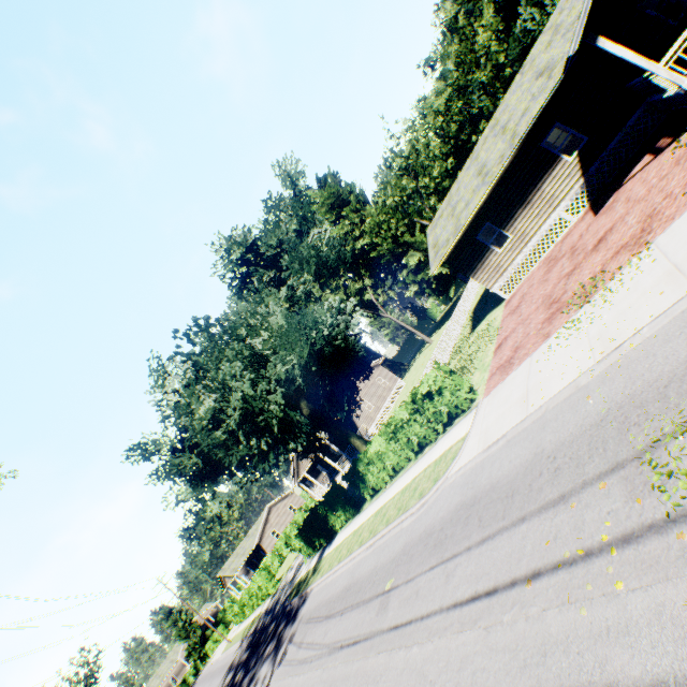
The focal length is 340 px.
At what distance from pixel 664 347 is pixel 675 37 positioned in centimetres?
1539

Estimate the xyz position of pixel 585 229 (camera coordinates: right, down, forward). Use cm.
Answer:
(1027, -485, 1457)

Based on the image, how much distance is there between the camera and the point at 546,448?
7.12 meters

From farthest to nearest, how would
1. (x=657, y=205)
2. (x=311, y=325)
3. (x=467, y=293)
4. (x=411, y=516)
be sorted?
(x=467, y=293), (x=311, y=325), (x=411, y=516), (x=657, y=205)

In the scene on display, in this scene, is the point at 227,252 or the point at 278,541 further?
the point at 227,252

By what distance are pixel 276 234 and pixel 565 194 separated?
45.5m

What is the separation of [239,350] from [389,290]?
36130mm

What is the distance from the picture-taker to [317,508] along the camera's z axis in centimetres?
2228

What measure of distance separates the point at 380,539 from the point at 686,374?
11.8 metres

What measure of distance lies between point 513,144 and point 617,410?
14.7 metres

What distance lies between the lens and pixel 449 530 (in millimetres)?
8758

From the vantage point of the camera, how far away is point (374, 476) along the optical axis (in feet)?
60.8

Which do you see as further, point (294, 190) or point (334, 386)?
point (294, 190)

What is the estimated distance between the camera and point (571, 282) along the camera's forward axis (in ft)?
39.4

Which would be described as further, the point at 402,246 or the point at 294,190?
the point at 294,190

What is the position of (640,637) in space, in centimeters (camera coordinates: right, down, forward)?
(307, 303, 355)

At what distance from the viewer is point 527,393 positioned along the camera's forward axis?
9508mm

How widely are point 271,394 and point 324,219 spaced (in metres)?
40.8

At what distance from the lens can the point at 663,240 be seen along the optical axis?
8.04m

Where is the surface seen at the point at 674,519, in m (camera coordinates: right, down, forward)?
(3.83, 2.03, 3.97)

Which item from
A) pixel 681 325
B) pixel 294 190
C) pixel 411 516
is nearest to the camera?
pixel 681 325

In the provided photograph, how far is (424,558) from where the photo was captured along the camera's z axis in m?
9.04

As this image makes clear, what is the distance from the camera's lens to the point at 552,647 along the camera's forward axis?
4.34m
